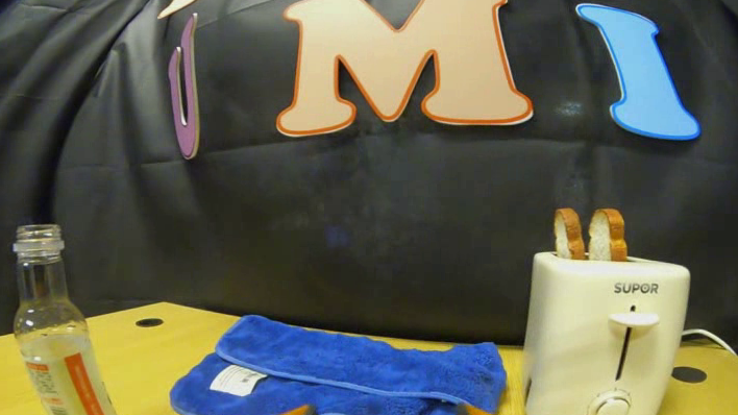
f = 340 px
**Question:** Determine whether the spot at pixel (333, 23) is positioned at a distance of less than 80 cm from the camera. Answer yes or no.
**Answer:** yes

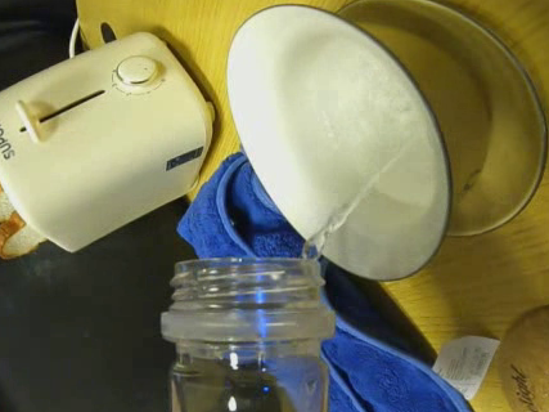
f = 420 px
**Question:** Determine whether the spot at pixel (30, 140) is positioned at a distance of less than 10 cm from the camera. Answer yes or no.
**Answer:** no

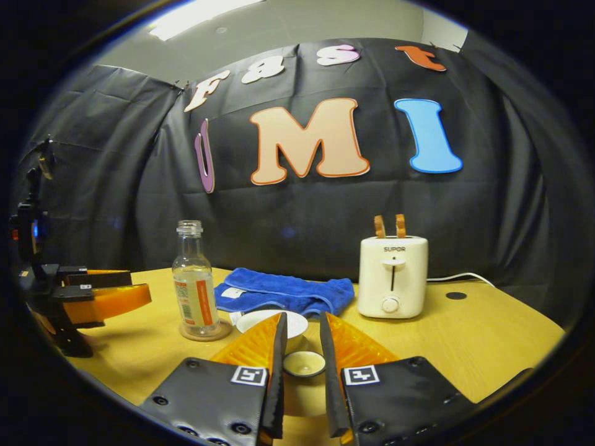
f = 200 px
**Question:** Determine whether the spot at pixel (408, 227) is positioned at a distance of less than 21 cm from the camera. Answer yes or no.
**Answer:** no

